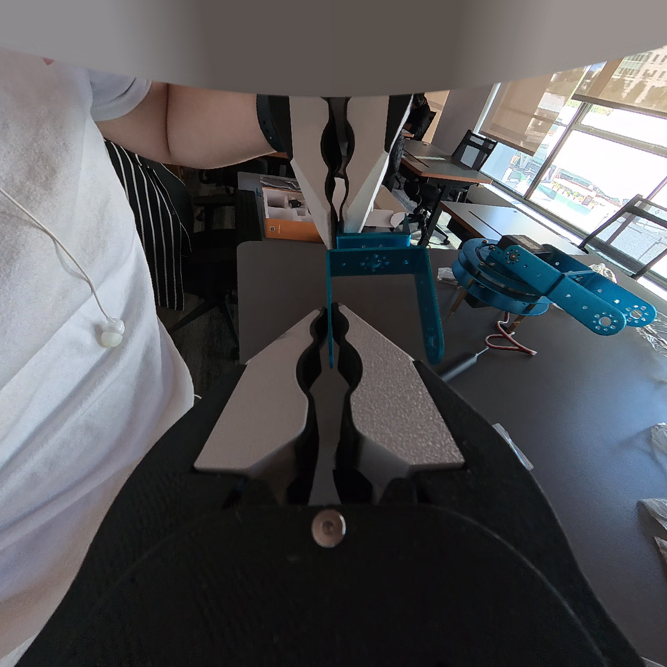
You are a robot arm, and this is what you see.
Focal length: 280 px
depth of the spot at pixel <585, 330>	0.398 meters.
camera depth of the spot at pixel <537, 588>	0.043 meters.
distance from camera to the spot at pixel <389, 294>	0.375 meters.
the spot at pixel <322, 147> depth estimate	0.171 meters.
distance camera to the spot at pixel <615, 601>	0.178 meters.
